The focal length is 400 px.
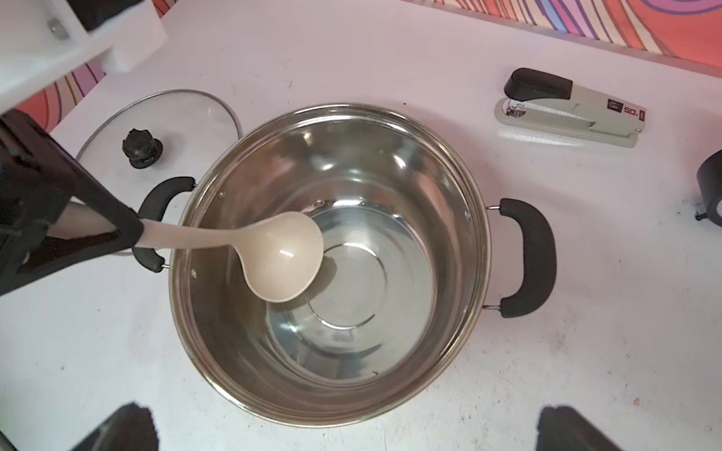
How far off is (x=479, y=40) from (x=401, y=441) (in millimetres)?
485

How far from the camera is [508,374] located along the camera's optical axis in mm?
374

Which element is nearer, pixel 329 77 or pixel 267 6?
pixel 329 77

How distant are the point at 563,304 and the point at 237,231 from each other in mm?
321

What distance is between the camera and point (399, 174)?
0.406m

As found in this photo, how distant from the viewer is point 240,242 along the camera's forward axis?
1.248ft

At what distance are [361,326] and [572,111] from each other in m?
0.319

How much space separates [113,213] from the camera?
20.9 centimetres

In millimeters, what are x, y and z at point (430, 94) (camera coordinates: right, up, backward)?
(92, 164, -527)

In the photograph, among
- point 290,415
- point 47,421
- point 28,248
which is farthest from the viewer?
point 47,421

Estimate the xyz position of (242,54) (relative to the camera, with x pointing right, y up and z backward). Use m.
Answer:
(-0.185, 0.249, -0.605)

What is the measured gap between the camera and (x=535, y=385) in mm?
368

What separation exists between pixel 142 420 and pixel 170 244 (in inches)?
7.52

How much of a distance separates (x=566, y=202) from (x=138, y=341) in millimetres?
490

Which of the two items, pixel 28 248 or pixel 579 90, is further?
pixel 579 90

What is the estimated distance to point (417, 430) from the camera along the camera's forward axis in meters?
0.364

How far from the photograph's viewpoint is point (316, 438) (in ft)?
1.218

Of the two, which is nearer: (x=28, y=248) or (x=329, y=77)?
(x=28, y=248)

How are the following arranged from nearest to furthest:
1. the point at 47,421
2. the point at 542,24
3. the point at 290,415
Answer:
the point at 290,415 → the point at 47,421 → the point at 542,24

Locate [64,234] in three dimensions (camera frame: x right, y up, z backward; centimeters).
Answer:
(-15.0, -0.4, -19.9)

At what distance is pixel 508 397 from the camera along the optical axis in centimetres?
36.6

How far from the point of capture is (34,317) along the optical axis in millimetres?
469

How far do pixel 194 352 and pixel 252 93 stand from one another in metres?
0.377
